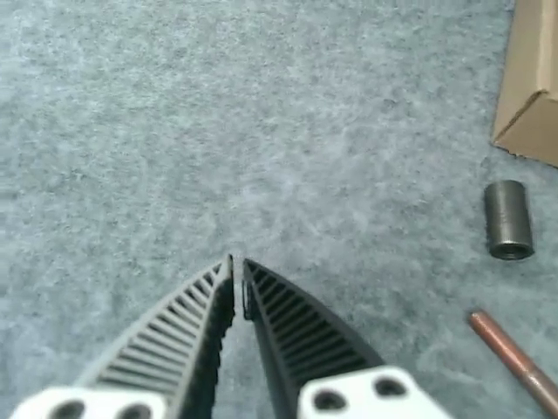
[request] Which of these is closer to the viewer: pixel [402, 57] or pixel [194, 381]?
[reply] Pixel [194, 381]
[request] i need the depth for pixel [380, 353]
[reply] 6.5in
[request] From this vantage point, how far off is pixel [364, 301]?
[reply] 6.8in
